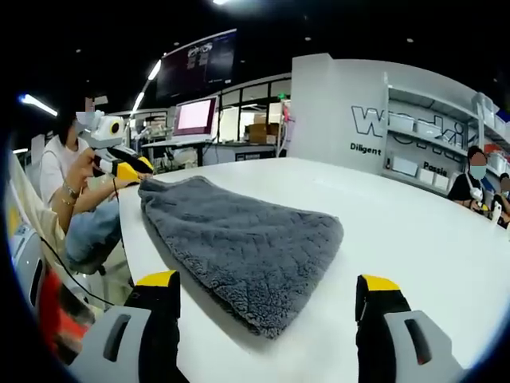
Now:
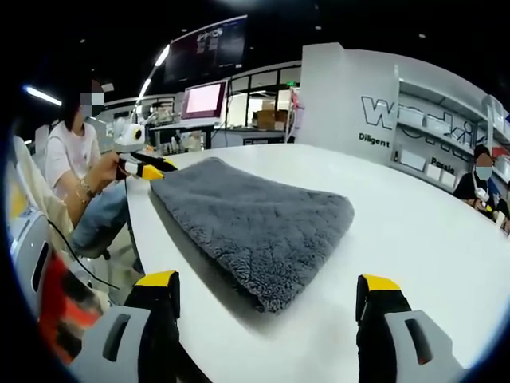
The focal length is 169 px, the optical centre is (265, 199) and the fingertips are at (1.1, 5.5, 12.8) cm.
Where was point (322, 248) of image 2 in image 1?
[315, 276]
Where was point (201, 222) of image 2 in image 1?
[195, 251]
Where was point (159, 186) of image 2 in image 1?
[150, 209]
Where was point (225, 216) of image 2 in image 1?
[219, 245]
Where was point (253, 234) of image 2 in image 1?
[248, 263]
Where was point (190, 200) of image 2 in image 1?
[181, 227]
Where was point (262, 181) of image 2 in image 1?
[252, 202]
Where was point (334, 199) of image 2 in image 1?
[324, 220]
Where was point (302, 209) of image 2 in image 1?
[293, 233]
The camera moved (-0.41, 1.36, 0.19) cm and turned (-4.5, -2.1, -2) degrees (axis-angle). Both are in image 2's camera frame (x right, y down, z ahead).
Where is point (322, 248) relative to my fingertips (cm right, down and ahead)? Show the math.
Match in image 1: (315, 276)
Lens distortion: too large to triangulate
Estimated depth ~ 13.1 cm
Right of the camera ~ 4.8 cm
Down from the camera ~ 4.1 cm
From the fingertips = (right, down, depth) - fingertips = (4.8, 4.1, 13.1) - (1.1, 5.5, 12.8) = (3.7, -1.4, 0.3) cm
Would closing now pinch that exact spot? maybe
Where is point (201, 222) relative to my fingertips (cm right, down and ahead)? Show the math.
Match in image 1: (195, 251)
Lens distortion: too large to triangulate
Estimated depth ~ 15.8 cm
Right of the camera ~ -6.3 cm
Down from the camera ~ 2.3 cm
From the fingertips = (right, down, depth) - fingertips = (-6.3, 2.3, 15.8) - (1.1, 5.5, 12.8) = (-7.4, -3.2, 3.0) cm
Would closing now pinch that exact spot? no
